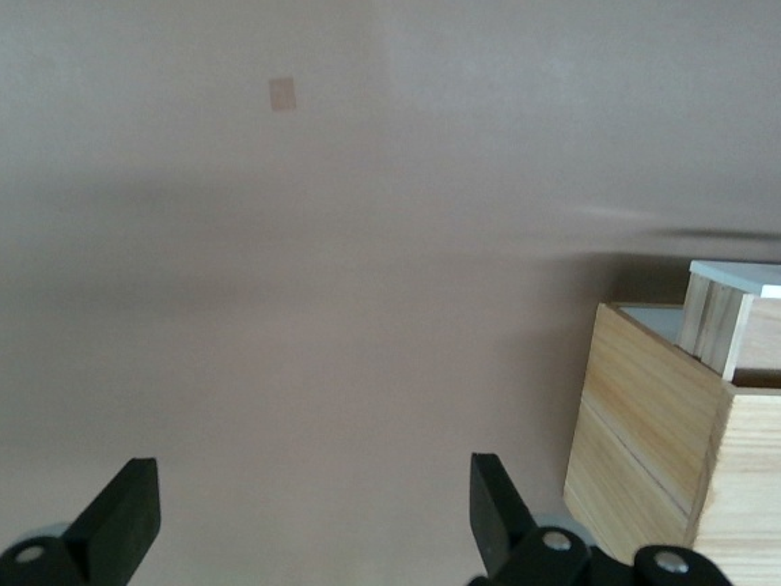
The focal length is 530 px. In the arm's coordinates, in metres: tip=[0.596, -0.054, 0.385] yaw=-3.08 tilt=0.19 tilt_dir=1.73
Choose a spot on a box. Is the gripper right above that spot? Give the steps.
Box: at (673, 443)
Where the gripper would land: (332, 221)
Gap right in the image ≈ 0.281 m
Gap up in the image ≈ -0.163 m
Image right, in the arm's axes = (cos(yaw), sin(yaw)) = (cos(-3.08), sin(-3.08)) = (-0.998, -0.062)
Image up, in the arm's axes = (-sin(yaw), cos(yaw)) = (0.062, -0.998)
Move = gap right · image right + gap up · image up = 0.281 · (-0.998, -0.062) + (-0.163) · (0.062, -0.998) = (-0.291, 0.145) m
Goal = tip + move = (0.596, -0.054) + (-0.291, 0.145) = (0.305, 0.091) m
Length of the move = √((-0.291)² + 0.145²) = 0.325 m
Lined up (within 0.02 m)? 0.325 ≥ 0.02, so no
